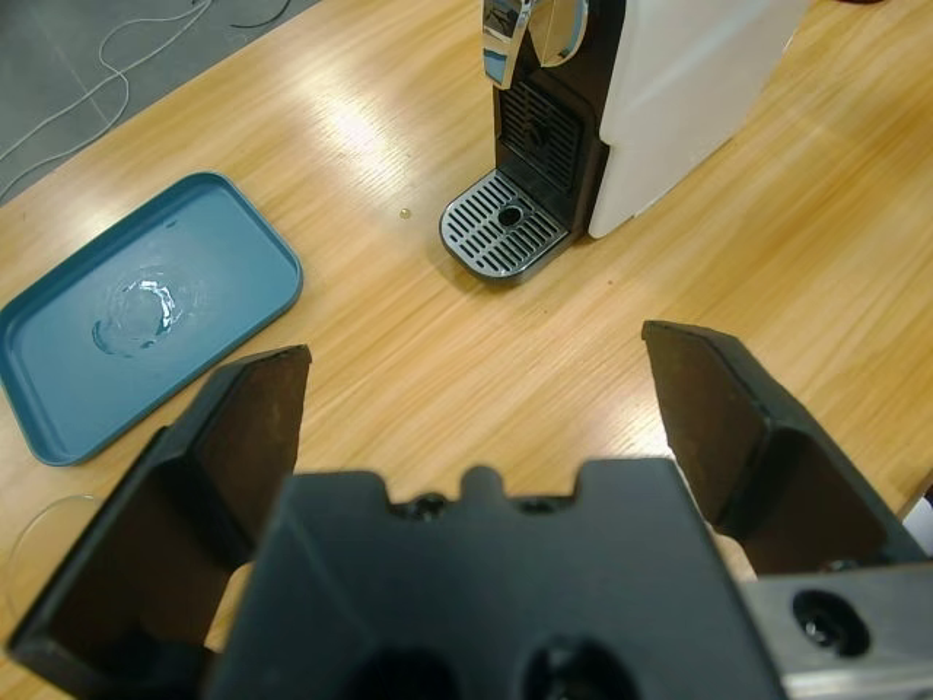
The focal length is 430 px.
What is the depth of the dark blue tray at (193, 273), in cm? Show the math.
Real size ≈ 24.1 cm
Edges: (13, 407), (263, 219)
Size in the image = √((263 − 13)² + (407 − 219)²) = 313 px
Depth = focal length × real size / size in the image = 430 × 24.1 / 313 = 33.1 cm
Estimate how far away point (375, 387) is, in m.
0.321
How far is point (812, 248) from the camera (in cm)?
33.3
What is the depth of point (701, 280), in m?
0.331
